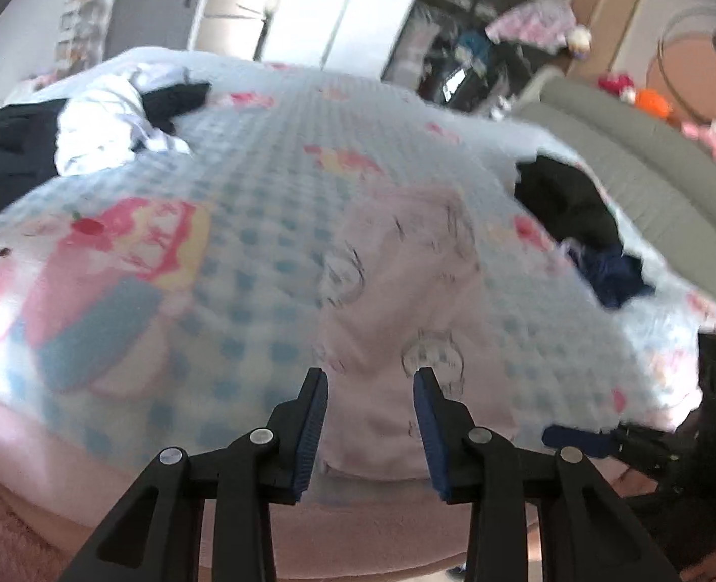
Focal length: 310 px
### What is the distance between the camera and pixel [571, 425], in mm?
about 190 mm

### Could you check which is nearer to the camera, the folded garment @ [401, 315] or pixel [512, 311]?
the folded garment @ [401, 315]

### If I'm looking through this camera, how far away is pixel [222, 196], in mm?
about 255 mm

